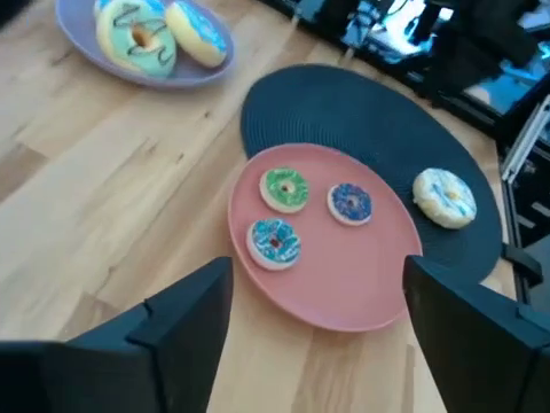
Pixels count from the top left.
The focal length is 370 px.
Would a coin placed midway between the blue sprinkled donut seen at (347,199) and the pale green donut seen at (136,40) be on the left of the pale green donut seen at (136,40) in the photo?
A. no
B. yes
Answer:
A
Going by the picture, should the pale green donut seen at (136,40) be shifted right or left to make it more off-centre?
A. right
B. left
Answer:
B
